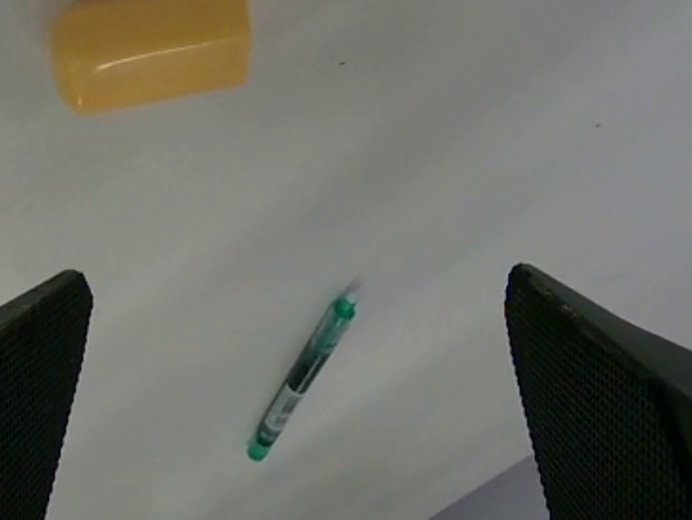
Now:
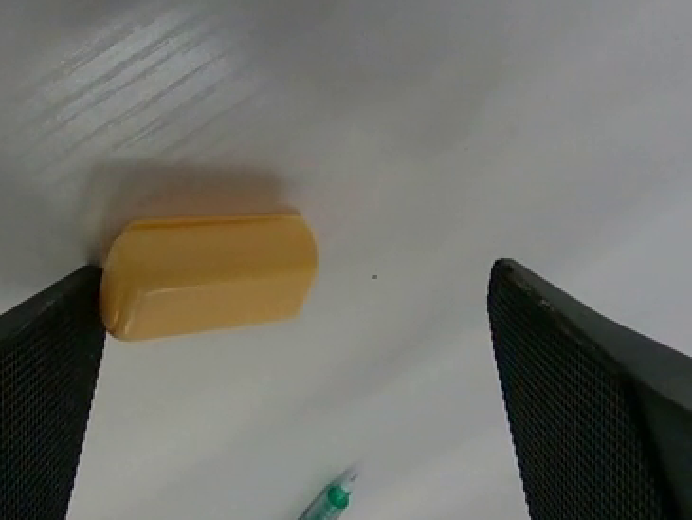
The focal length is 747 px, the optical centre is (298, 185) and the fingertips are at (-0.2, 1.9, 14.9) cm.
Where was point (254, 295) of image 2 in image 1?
[202, 56]
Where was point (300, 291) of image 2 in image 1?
[245, 56]
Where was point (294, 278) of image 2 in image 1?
[238, 39]
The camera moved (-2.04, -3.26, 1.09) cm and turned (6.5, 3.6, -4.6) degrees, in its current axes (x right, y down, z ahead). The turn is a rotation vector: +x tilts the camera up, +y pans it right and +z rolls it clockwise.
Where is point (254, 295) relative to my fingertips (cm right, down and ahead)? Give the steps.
In image 1: (202, 56)
Lens distortion: small
Corrected for the turn = (202, 56) rotated by (-6.5, -3.6, 4.6) degrees = (163, 132)
Disparity in y = 132 - 295 = -163 px
Pixels from centre = 132 - 185 = -53 px
Depth = (focal length * move down - pixels from centre * move ahead) / disparity = (747 * (-3.26) - (-53) * 1.09) / (-163) = (-2435.22 - (-57.77)) / (-163) = -2377.45 / (-163) = 14.6 cm
Right of the camera = (x - centre x) * depth / focal length = (254 - 298) * 14.6 / 747 = -0.9 cm
Down from the camera = (y - centre y) * depth / focal length = (295 - 185) * 14.6 / 747 = 2.1 cm
From the fingertips = (right, down, depth) - fingertips = (-0.9, 2.1, 14.6) - (-0.2, 1.9, 14.9) = (-0.7, 0.2, -0.3) cm
Would closing now pinch that exact spot? yes
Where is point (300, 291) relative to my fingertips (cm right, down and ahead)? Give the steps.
In image 1: (245, 56)
Lens distortion: small
Corrected for the turn = (245, 56) rotated by (-6.5, -3.6, 4.6) degrees = (206, 136)
Disparity in y = 136 - 291 = -155 px
Pixels from centre = 136 - 185 = -49 px
Depth = (focal length * move down - pixels from centre * move ahead) / disparity = (747 * (-3.26) - (-49) * 1.09) / (-155) = (-2435.22 - (-53.41)) / (-155) = -2381.81 / (-155) = 15.4 cm
Right of the camera = (x - centre x) * depth / focal length = (300 - 298) * 15.4 / 747 = 0.0 cm
Down from the camera = (y - centre y) * depth / focal length = (291 - 185) * 15.4 / 747 = 2.2 cm
From the fingertips = (right, down, depth) - fingertips = (0.0, 2.2, 15.4) - (-0.2, 1.9, 14.9) = (0.2, 0.3, 0.5) cm
Would closing now pinch that exact spot? yes
